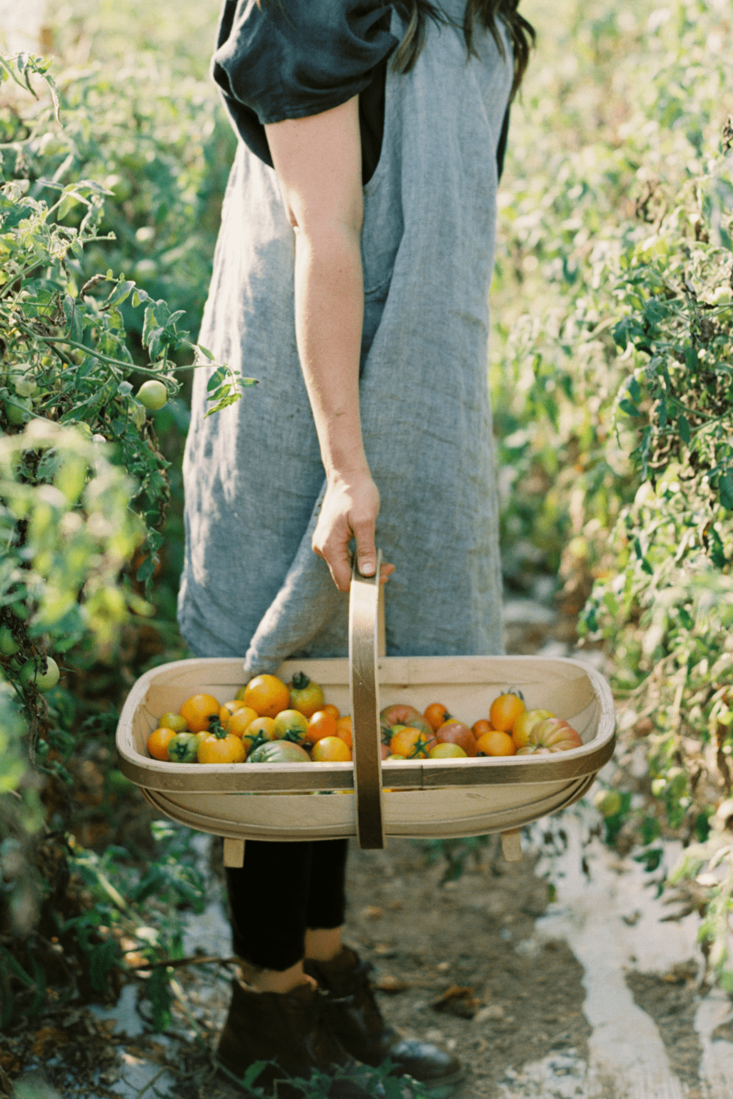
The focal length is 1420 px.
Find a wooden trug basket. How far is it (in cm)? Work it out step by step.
Location: (363, 778)
Endpoints: (121, 761), (613, 734)
Apparent span = √((613 − 121)² + (761 − 734)²) = 493 px
True span ≈ 52.3 cm
Depth = focal length × true span ÷ apparent span = 1420 × 52.3 ÷ 493 = 150.6 cm
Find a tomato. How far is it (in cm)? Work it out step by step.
Location: (551, 737)
Endpoints: (517, 752), (578, 733)
Apparent span = √((578 − 517)² + (752 − 733)²) = 64 px
True span ≈ 7.2 cm
Depth = focal length × true span ÷ apparent span = 1420 × 7.2 ÷ 64 = 159.8 cm
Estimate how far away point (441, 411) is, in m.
1.682
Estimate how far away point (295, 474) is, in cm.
169.5
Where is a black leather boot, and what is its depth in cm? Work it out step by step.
Location: (371, 1026)
Endpoints: (306, 958), (452, 1082)
Apparent span = √((452 − 306)² + (1082 − 958)²) = 192 px
True span ≈ 25.3 cm
Depth = focal length × true span ÷ apparent span = 1420 × 25.3 ÷ 192 = 187.1 cm
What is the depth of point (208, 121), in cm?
228.6
